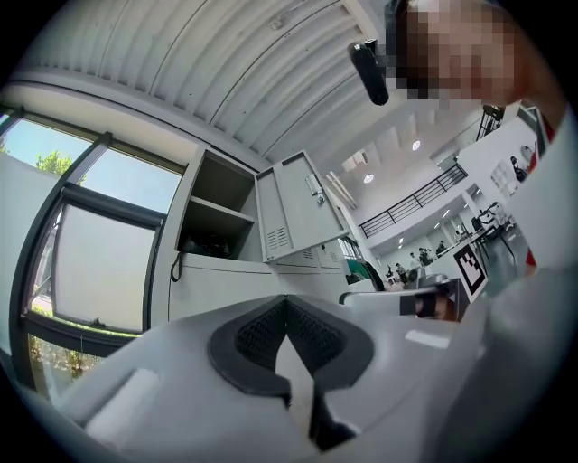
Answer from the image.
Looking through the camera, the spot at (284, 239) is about 414 millimeters away.
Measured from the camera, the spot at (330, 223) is 369 millimeters away.
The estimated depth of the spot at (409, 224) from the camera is 5194 millimeters.
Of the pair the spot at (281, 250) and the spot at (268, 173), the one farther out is the spot at (268, 173).
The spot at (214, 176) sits 525 millimeters from the camera.
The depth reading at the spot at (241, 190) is 625 millimeters.
